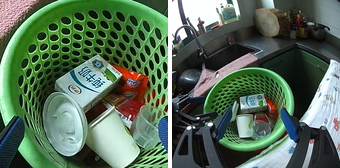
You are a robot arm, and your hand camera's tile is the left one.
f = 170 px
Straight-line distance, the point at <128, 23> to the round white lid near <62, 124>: 190 mm.
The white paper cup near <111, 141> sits 227 mm from the camera.
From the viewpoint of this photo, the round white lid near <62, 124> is 224 mm away.
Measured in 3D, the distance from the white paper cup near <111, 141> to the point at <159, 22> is 195 mm.
